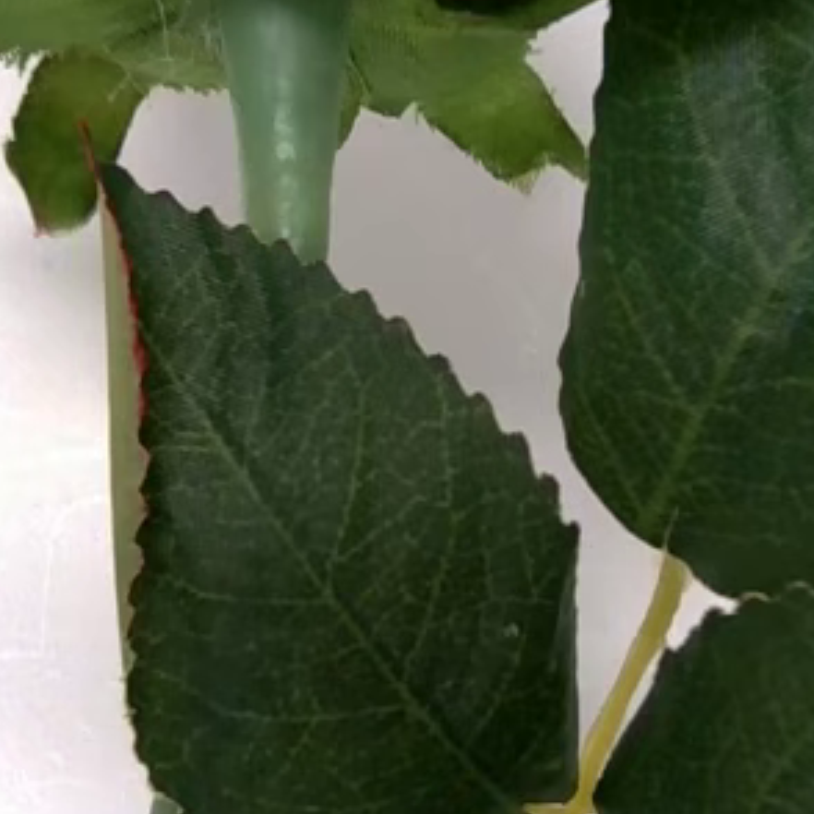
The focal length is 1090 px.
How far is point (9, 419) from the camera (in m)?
0.15
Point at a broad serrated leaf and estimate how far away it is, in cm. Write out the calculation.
Pixel: (341, 610)
Endpoints: (140, 534), (557, 514)
Span in pixels = √((557 − 140)² + (534 − 514)²) = 417 px
True span ≈ 2.9 cm
Distance = focal length × true span ÷ span in pixels = 1090 × 2.9 ÷ 417 = 7.6 cm
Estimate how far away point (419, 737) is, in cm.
7.5
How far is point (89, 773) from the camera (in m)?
0.17
